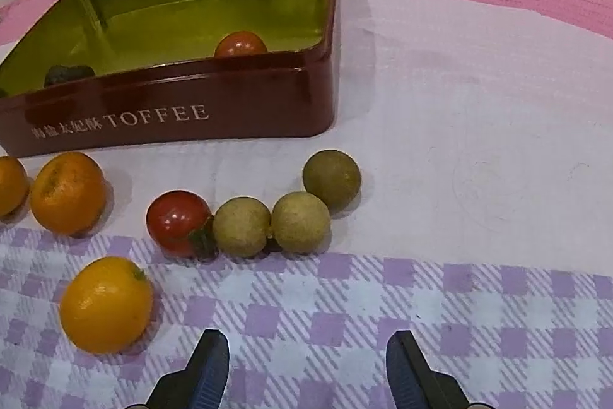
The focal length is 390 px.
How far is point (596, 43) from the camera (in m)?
0.232
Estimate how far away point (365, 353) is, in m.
0.140
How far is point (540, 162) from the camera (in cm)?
17.5
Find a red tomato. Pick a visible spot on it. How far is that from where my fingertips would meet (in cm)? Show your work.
Where the fingertips would meet: pixel (309, 346), depth ≈ 12.9 cm
Red tomato: pixel (177, 217), depth ≈ 14.8 cm
Forward = object depth − fingertip depth = 14.8 − 12.9 = 1.9 cm
Right of the fingertips ≈ -5.2 cm
Down from the fingertips ≈ -4.5 cm
Distance = √(forward² + right² + down²) = √(1.9² + (-5.2)² + (-4.5)²) = 7.1 cm
